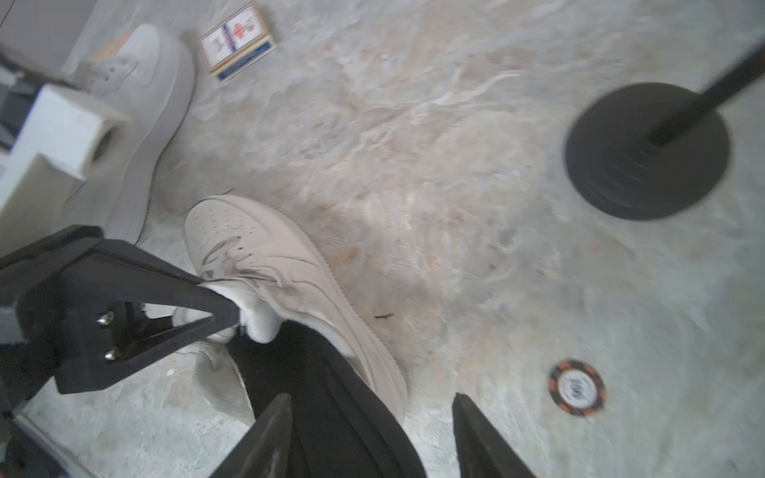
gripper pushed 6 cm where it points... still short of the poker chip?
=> Yes.
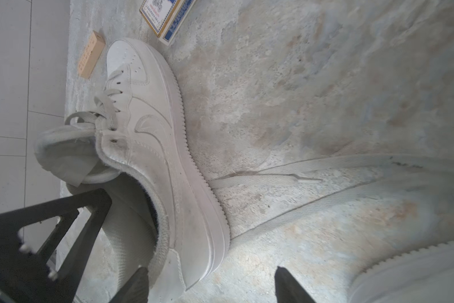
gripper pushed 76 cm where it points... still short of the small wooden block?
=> No.
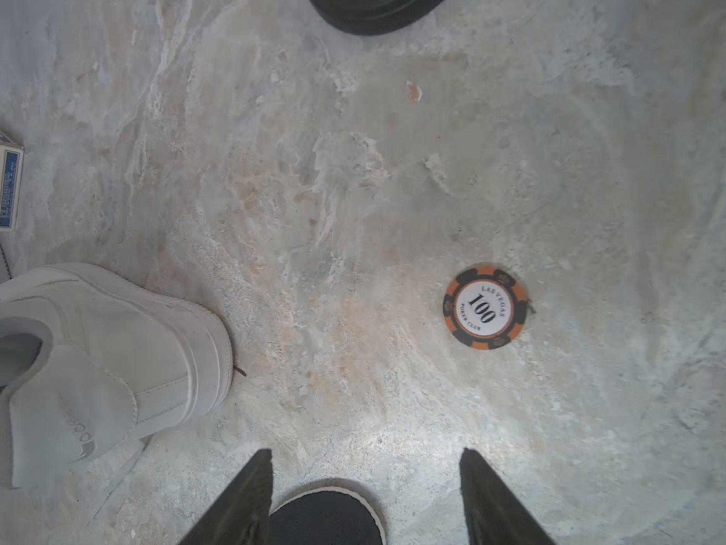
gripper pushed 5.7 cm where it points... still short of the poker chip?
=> Yes.
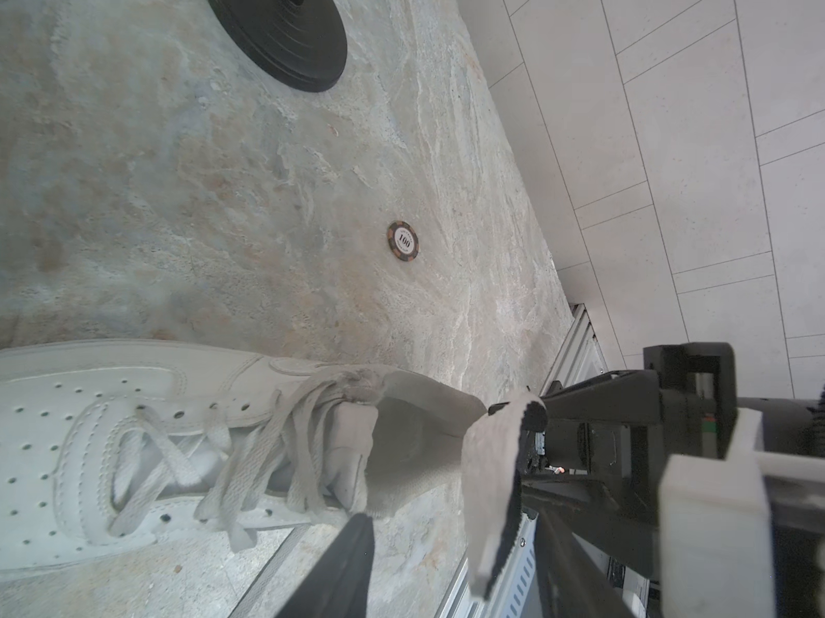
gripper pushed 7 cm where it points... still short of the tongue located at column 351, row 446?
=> No.
